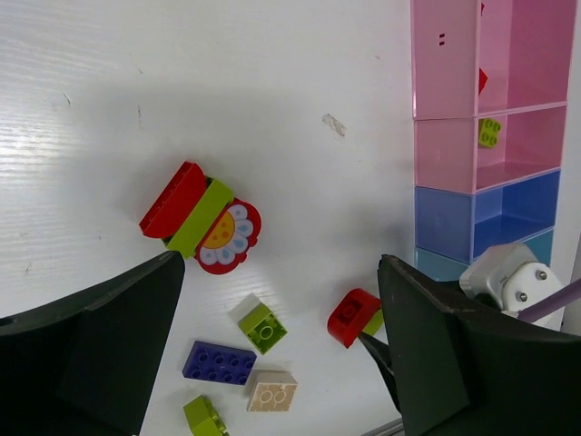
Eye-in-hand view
(1) Toward the lime brick seen at <204, 415> in the image: is the lime-white brick seen at <259, 322> moved up or down?
Solution: Down.
(2) Along the horizontal axis, is the lime brick seen at <204, 415> right of the end effector? Reply YES or NO.
Solution: NO.
(3) From the wrist camera's view, toward which side should the lime-white brick seen at <259, 322> be moved to get in line with the gripper?
Solution: Right.
